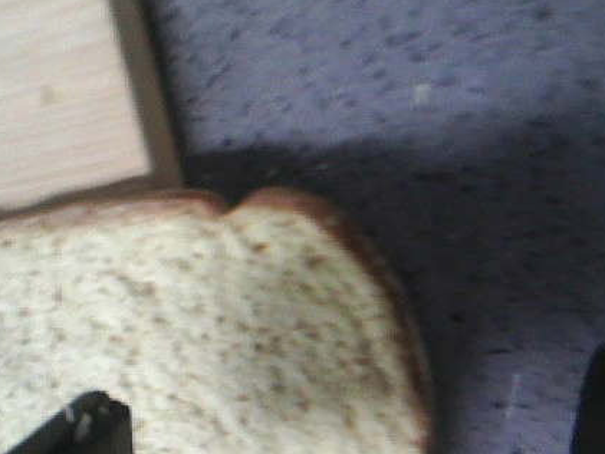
Relative to the camera, point [209, 29] sits at a depth of 0.187 m.
The distance between the lens and point [25, 56] is 0.184 m.
Looking at point [245, 190] and point [222, 397], the camera sits closer to point [222, 397].
The Euclidean distance from point [40, 84] to point [245, 190] measures 0.057 m.
